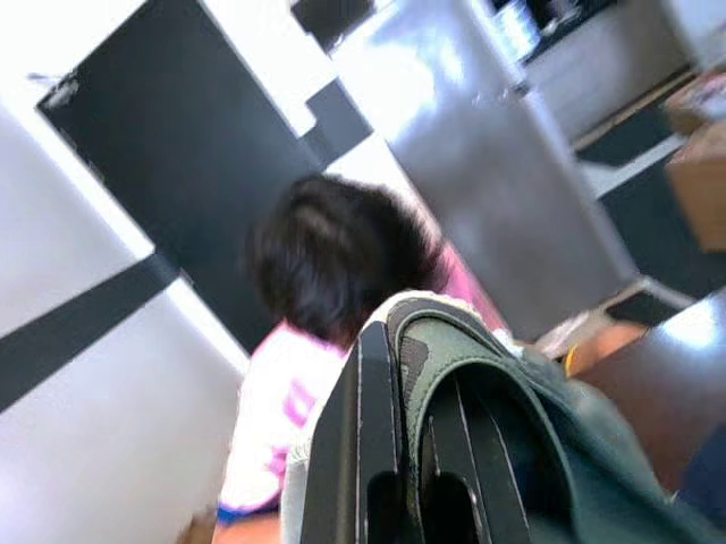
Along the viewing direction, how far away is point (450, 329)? Its depth is about 9.3 centimeters.
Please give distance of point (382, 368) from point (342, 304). Around 39.0 centimeters, point to point.
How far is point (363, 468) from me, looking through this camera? Around 6.1 centimeters.
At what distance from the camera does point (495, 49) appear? Maybe 129.8 centimeters.
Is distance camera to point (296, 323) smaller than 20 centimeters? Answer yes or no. No
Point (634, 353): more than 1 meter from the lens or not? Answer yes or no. No
